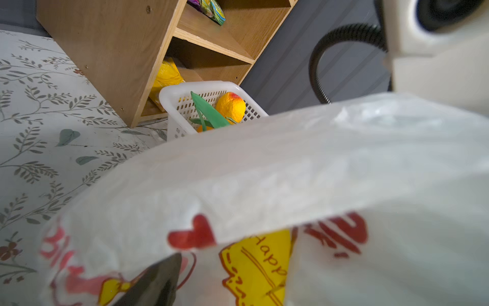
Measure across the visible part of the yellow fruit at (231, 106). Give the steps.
Actual span ~ 6.3 cm
Endpoints: (218, 100), (244, 112)
Apparent span = sqrt((244 - 218)**2 + (112 - 100)**2) = 29 px
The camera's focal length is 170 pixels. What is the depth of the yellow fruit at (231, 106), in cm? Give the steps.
Depth = focal length * actual span / apparent span = 170 * 6.3 / 29 = 36.9 cm
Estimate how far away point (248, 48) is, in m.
0.480
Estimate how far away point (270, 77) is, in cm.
53.2
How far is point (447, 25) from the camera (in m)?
0.063
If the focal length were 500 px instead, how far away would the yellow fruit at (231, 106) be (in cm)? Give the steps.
Depth = focal length * actual span / apparent span = 500 * 6.3 / 29 = 108.6 cm
